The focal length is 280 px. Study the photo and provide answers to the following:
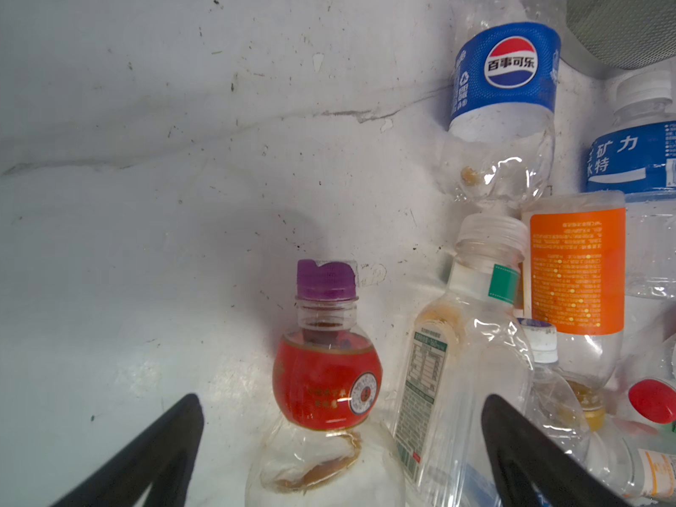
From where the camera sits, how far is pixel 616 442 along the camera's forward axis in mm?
207

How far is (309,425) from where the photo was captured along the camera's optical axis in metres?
0.131

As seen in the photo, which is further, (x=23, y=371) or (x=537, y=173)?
(x=537, y=173)

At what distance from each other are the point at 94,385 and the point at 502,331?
218 millimetres

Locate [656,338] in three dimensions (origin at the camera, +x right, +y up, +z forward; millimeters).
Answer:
(339, -84, 295)

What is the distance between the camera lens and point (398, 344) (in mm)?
199

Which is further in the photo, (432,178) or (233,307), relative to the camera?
(432,178)

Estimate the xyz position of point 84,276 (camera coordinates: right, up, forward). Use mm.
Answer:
(-124, -10, 143)

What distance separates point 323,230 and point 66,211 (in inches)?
5.02

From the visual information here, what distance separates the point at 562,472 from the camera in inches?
2.48

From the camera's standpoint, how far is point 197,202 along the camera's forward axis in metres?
0.156

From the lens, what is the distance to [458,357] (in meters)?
0.156

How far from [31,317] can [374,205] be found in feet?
0.605

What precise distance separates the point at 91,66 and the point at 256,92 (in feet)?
0.251

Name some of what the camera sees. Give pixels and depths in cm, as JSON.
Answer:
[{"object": "red-labelled bottle", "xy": [325, 377], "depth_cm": 12.9}]

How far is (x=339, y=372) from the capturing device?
0.129 metres

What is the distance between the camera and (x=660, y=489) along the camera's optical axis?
20.1 centimetres
